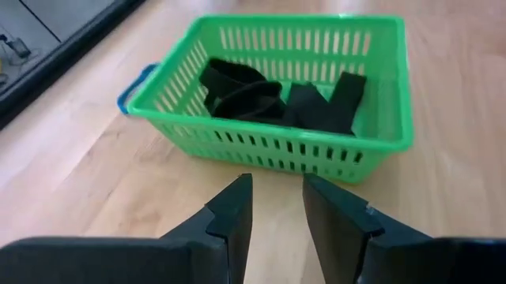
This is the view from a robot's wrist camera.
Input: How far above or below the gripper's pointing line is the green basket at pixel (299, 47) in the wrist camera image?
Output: up 5.8 cm
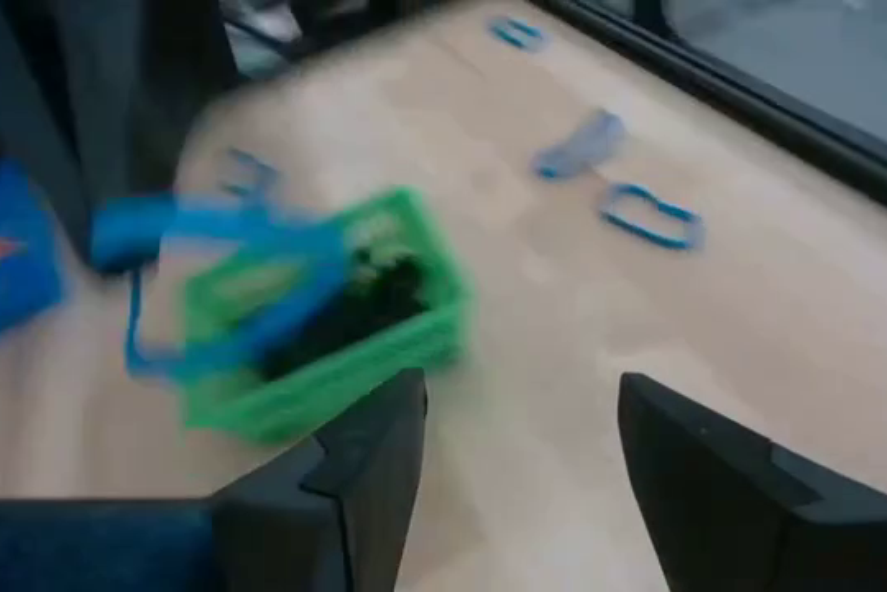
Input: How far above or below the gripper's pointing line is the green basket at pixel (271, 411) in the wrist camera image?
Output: down 8.6 cm
